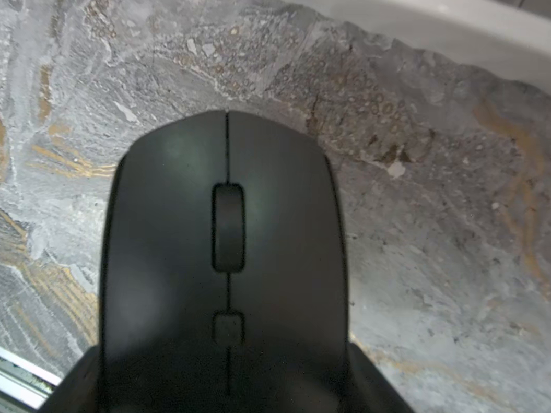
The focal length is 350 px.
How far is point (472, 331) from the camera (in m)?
0.140
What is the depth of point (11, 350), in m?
0.173
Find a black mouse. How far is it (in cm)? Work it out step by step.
Pixel: (222, 280)
Opposite edges: (100, 295), (347, 295)
Apparent size = 347 − 100 = 247 px
True size ≈ 5.6 cm
Distance from the camera = focal length × true size ÷ apparent size = 350 × 5.6 ÷ 247 = 7.9 cm
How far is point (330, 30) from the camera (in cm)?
13.8
